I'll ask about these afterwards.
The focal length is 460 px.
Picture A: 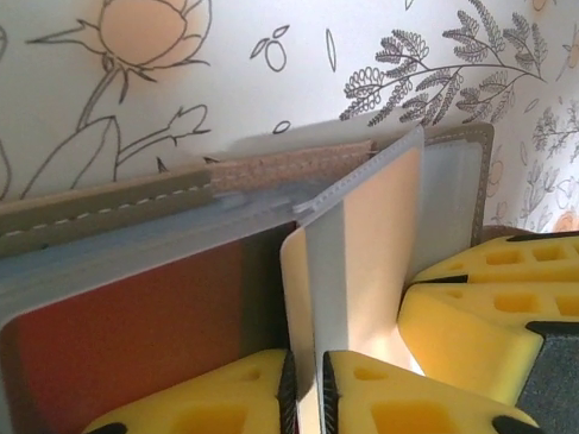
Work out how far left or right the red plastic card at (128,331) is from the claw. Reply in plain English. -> The left/right gap between the gripper fingers and the red plastic card at (128,331) measures 2.7 cm to the left.
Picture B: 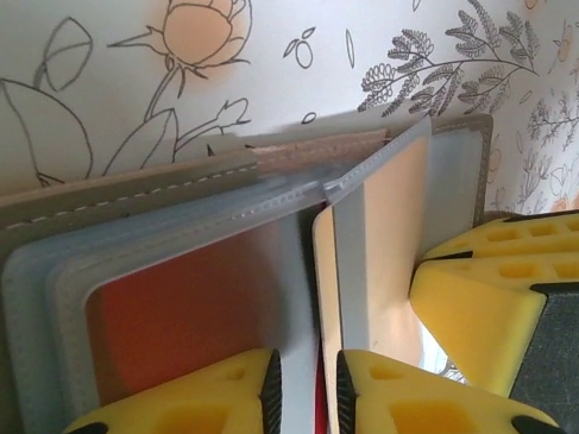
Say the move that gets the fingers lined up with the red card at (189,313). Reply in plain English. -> Depth aside, aligning with the red card at (189,313) needs a move of 2.1 cm to the left and 2.0 cm up.
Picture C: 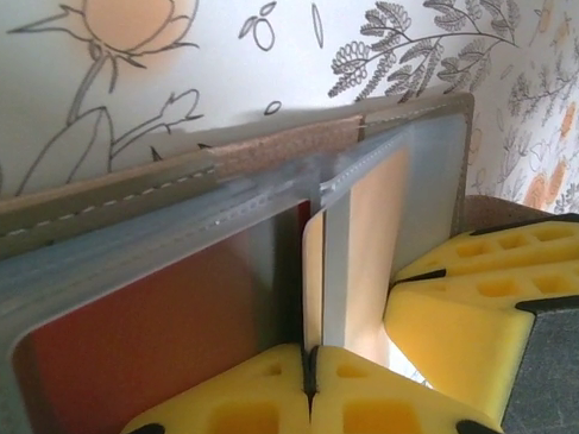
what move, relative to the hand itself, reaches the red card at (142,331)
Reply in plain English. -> Using the gripper's own axes, the move from the fingertips to the red card at (142,331) is 2.4 cm to the left, 2.7 cm up and 1.9 cm back.
